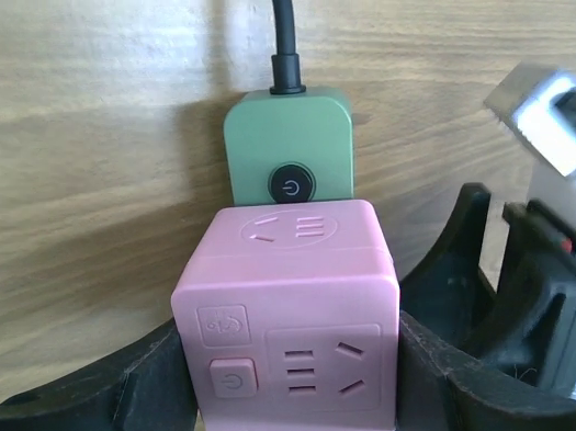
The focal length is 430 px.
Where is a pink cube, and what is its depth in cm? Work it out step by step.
Position in the image: (285, 296)
Edge pixels: (179, 329), (397, 318)
Span in the image = sqrt((397 - 179)^2 + (329 - 318)^2) = 218 px
Physical span: about 5.8 cm
Distance from the camera = focal length * physical span / span in the image = 430 * 5.8 / 218 = 11.4 cm
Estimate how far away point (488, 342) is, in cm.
16.5
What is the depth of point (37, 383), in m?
0.162
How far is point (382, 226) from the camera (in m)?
0.253
